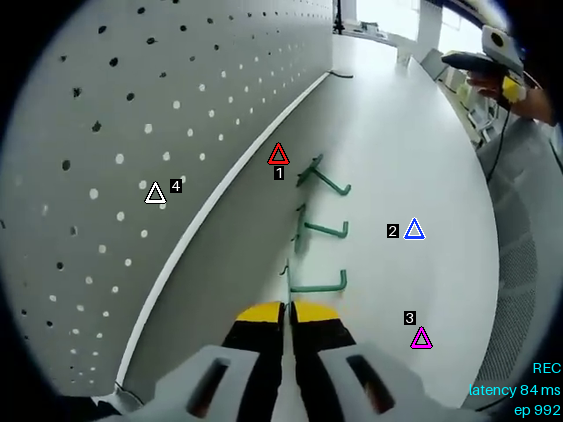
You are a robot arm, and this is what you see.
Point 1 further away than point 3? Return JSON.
{"estimate": true}
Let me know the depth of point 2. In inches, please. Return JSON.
{"estimate_in": 5.7}
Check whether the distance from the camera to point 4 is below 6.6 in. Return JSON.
{"estimate": true}
